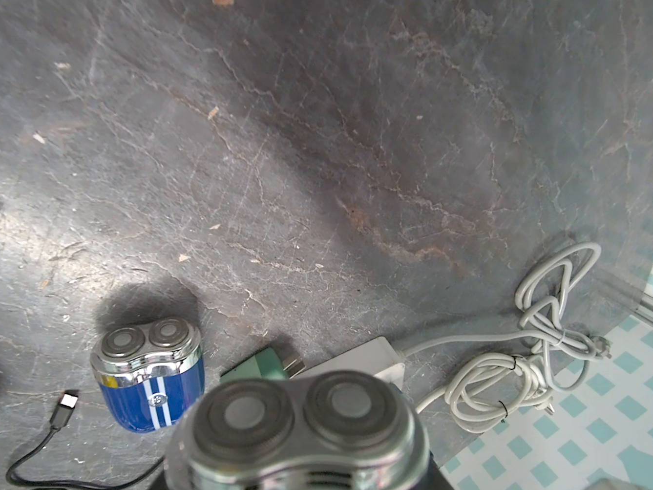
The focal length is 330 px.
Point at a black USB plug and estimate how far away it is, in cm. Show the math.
Position in the image: (62, 412)
Edge pixels: (55, 429), (72, 390)
Apparent size = √((72 − 55)² + (429 − 390)²) = 43 px
Physical size ≈ 2.6 cm
Distance from the camera = focal length × physical size / apparent size = 330 × 2.6 / 43 = 20.0 cm
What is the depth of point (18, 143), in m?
0.128
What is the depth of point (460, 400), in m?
0.430
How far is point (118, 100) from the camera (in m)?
0.133
